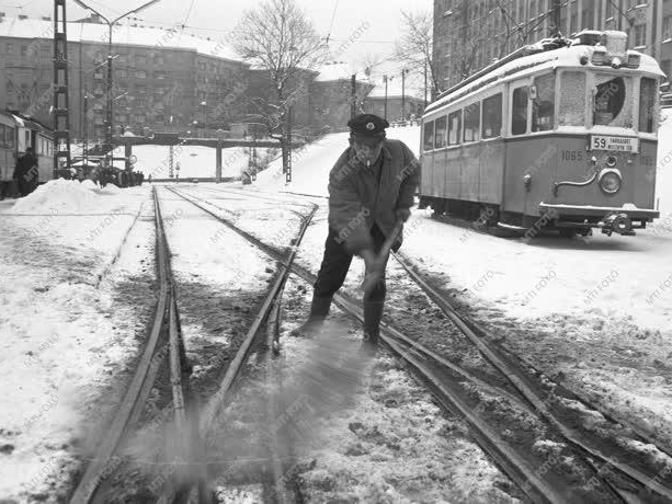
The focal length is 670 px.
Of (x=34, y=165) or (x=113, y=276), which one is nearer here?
(x=113, y=276)

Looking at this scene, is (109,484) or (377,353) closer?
(109,484)

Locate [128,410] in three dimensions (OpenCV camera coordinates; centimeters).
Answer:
(-114, 87, 365)

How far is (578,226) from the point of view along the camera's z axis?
1140 cm

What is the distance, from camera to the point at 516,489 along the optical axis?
2.83m

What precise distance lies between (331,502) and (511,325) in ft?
11.9

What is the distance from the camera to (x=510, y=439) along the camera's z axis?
3376 millimetres

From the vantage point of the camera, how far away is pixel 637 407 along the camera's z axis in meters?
3.89

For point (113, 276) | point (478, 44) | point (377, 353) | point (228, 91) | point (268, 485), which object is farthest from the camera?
point (228, 91)

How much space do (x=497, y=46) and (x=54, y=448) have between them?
209 feet

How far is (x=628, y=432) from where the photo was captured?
3499 mm

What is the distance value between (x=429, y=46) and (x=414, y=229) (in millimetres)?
33451

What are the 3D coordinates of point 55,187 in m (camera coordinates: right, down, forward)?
(-8.17, -1.87, 19.40)

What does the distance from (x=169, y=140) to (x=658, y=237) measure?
6946 centimetres

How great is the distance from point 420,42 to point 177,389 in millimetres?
44399

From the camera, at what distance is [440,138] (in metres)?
17.6

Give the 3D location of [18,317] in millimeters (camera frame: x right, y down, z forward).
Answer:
(-2654, 544, 5561)

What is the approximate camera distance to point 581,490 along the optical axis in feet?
9.42

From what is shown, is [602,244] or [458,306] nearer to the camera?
[458,306]

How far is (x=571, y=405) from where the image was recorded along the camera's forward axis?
152 inches

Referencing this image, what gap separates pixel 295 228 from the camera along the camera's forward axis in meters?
14.6

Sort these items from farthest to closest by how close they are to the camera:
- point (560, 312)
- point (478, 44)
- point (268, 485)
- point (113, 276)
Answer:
point (478, 44) > point (113, 276) > point (560, 312) > point (268, 485)

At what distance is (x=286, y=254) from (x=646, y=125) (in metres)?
6.61
